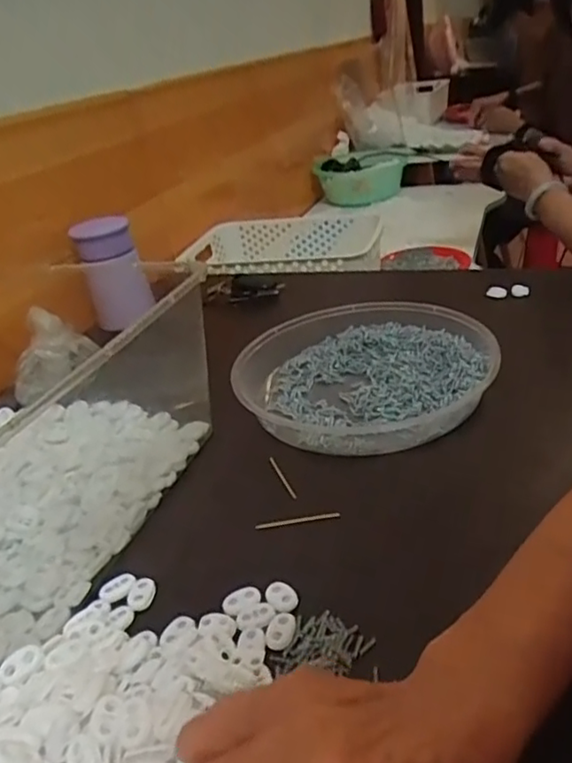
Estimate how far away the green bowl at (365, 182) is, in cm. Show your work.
Edge pixels: (312, 169), (407, 162)
True span ≈ 25.0 cm
Span in pixels = √((407 − 312)² + (169 − 162)²) = 95 px
Focal length ≈ 620 px
Distance from the camera = focal length × true span ÷ span in pixels = 620 × 25.0 ÷ 95 = 163.2 cm
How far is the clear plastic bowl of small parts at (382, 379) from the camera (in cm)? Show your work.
Edge pixels: (230, 372), (498, 372)
True span ≈ 24.6 cm
Span in pixels = 498 − 230 = 268 px
Distance from the camera = focal length × true span ÷ span in pixels = 620 × 24.6 ÷ 268 = 56.9 cm
